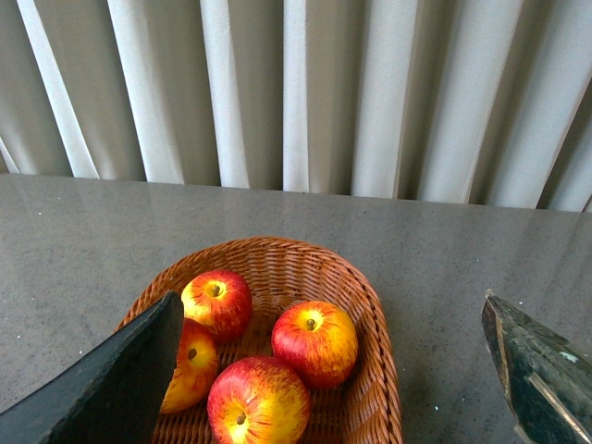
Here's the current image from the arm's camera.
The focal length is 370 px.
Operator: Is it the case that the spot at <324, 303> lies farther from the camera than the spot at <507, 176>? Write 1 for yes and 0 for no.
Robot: 0
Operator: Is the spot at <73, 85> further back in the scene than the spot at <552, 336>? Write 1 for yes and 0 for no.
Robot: 1
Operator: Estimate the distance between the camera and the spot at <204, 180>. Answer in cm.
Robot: 73.7 centimeters
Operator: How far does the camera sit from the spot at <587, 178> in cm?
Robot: 62.1 centimeters
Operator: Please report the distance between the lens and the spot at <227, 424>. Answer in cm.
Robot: 24.6 centimeters
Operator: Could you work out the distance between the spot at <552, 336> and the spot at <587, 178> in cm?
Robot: 70.7 centimeters
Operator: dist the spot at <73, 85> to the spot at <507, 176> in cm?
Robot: 76.4 centimeters
